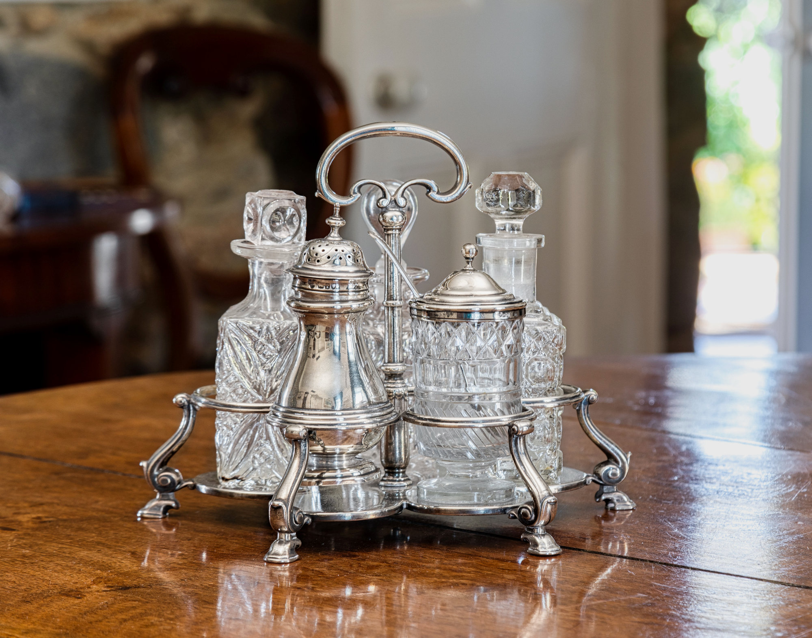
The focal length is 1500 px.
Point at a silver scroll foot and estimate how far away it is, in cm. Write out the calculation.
Location: (538, 493)
Edge pixels: (517, 422), (545, 555)
Apparent size = sqrt((545 - 517)^2 + (555 - 422)^2) = 136 px
Physical size: about 6.5 cm
Depth = focal length * physical size / apparent size = 1500 * 6.5 / 136 = 71.7 cm
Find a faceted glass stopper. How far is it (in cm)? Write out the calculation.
Location: (509, 199)
Edge pixels: (476, 200), (540, 199)
Apparent size = sqrt((540 - 476)^2 + (200 - 199)^2) = 64 px
Physical size: about 3.3 cm
Depth = focal length * physical size / apparent size = 1500 * 3.3 / 64 = 77.3 cm
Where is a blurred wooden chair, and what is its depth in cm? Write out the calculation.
Location: (234, 76)
Edge pixels: (183, 366), (239, 27)
Apparent size = sqrt((239 - 183)^2 + (366 - 27)^2) = 344 px
Physical size: about 49.3 cm
Depth = focal length * physical size / apparent size = 1500 * 49.3 / 344 = 215.0 cm
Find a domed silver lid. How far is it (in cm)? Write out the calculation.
Location: (467, 296)
Edge pixels: (409, 301), (521, 299)
Apparent size = sqrt((521 - 409)^2 + (301 - 299)^2) = 112 px
Physical size: about 5.3 cm
Depth = focal length * physical size / apparent size = 1500 * 5.3 / 112 = 71.0 cm
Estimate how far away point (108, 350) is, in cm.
164.2
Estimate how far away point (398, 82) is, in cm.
212.3
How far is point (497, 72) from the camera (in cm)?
226.6
